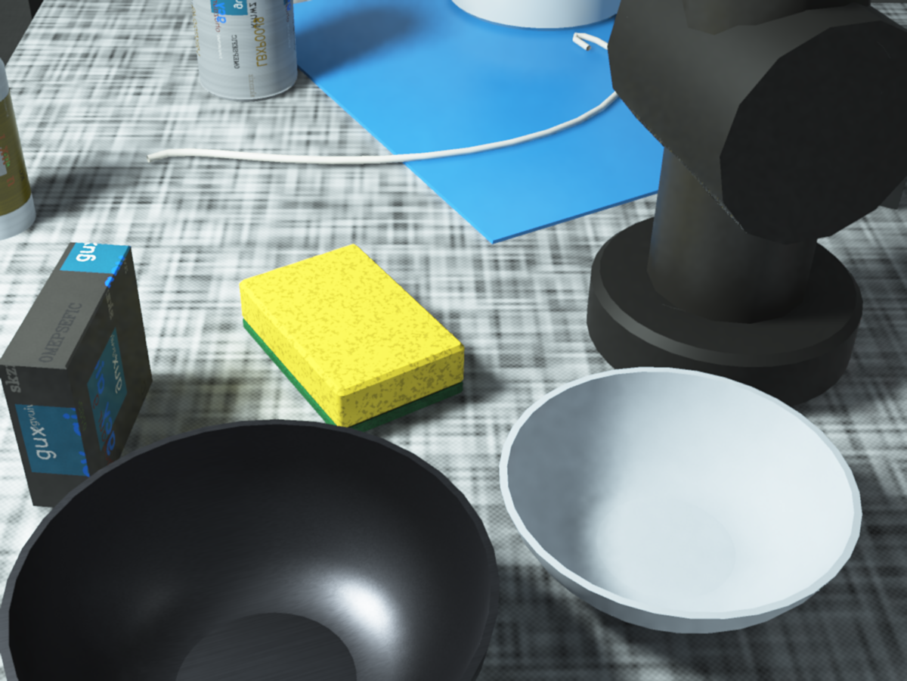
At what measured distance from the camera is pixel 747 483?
0.53 m

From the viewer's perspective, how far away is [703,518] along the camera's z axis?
525mm

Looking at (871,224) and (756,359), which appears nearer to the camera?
(756,359)

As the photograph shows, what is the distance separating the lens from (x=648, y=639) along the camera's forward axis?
478mm

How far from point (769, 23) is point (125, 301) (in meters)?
0.29

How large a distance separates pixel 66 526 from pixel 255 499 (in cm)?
7.5

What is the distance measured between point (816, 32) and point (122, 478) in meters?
0.31

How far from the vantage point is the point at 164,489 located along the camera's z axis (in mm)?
479

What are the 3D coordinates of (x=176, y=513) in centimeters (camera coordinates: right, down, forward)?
(-10.7, 6.7, 48.2)

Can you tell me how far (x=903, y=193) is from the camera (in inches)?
29.64

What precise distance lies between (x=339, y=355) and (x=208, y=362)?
78 millimetres

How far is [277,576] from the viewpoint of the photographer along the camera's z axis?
1.604 feet

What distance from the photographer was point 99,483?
18.03 inches

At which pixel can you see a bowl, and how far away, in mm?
[679, 499], 534 mm

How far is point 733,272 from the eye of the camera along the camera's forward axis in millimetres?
567

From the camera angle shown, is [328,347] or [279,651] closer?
[279,651]

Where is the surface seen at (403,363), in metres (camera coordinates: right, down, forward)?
(-0.023, 0.010, 0.564)

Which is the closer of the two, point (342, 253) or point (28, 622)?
point (28, 622)
